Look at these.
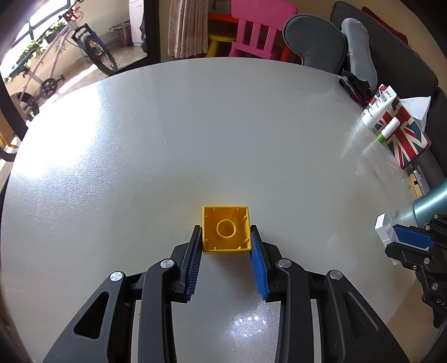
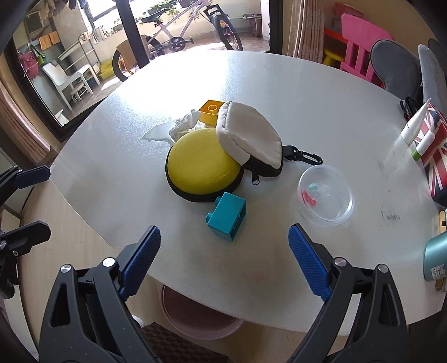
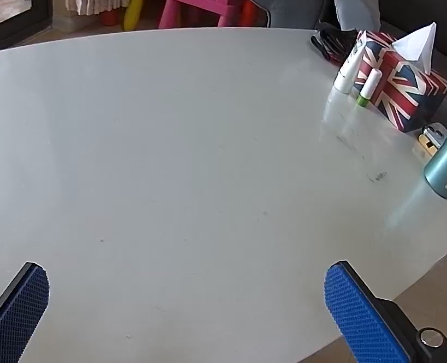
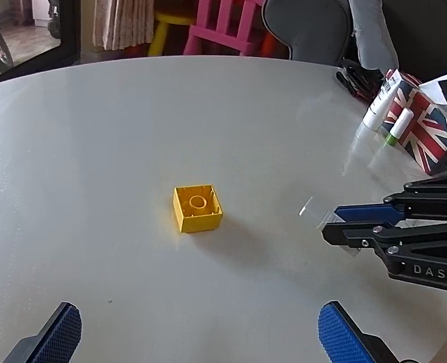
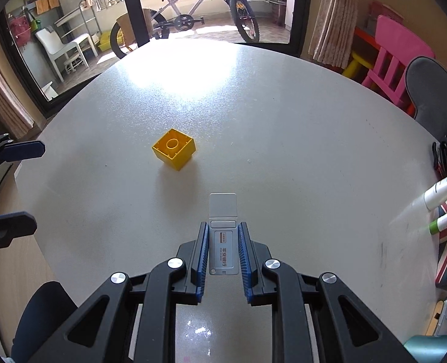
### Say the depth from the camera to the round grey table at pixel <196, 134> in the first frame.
17.8 cm.

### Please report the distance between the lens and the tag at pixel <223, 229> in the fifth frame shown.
Somewhere near 12.2 cm.

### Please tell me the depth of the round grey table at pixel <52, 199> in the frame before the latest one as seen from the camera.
Maybe 22.7 cm.

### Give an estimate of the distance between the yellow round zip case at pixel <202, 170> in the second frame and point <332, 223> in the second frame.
Roughly 12.8 cm in a straight line.

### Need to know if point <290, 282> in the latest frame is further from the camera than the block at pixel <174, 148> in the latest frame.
nope

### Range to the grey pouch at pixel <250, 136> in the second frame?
Depth: 15.0 cm.

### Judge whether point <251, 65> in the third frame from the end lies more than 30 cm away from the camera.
yep

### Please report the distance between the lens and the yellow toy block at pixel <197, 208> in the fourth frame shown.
It's about 22.7 cm away.

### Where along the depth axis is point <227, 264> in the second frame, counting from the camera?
13.9 cm or so.

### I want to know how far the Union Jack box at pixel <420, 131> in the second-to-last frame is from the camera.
It's 40.6 cm away.

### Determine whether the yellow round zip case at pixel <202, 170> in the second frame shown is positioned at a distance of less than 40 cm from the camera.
yep

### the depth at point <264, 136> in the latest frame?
Looks like 20.8 cm.

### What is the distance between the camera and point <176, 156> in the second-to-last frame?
29.4 cm from the camera.

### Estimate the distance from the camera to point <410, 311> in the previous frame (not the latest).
Its depth is about 22.3 cm.

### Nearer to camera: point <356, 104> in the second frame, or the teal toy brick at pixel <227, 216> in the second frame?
The nearer one is the teal toy brick at pixel <227, 216> in the second frame.

